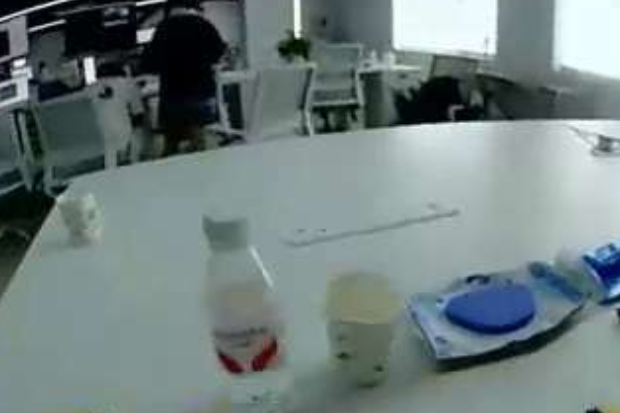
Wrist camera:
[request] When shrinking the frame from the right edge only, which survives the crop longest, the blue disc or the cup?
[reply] The cup.
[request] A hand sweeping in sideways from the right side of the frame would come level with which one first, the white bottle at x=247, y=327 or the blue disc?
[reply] The blue disc.
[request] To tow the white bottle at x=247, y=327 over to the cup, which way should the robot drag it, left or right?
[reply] Right.
